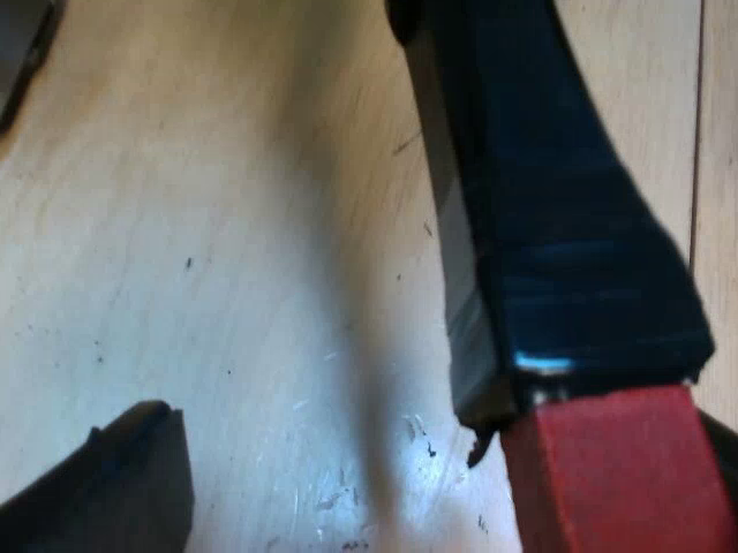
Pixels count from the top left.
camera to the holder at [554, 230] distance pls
Around 7.5 centimetres.
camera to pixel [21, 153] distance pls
Around 25.4 centimetres.
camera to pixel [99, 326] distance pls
Around 23.3 centimetres.
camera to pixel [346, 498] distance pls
Around 21.8 centimetres.
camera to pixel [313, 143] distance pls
Around 26.2 centimetres.
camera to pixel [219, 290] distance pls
Around 23.9 centimetres.
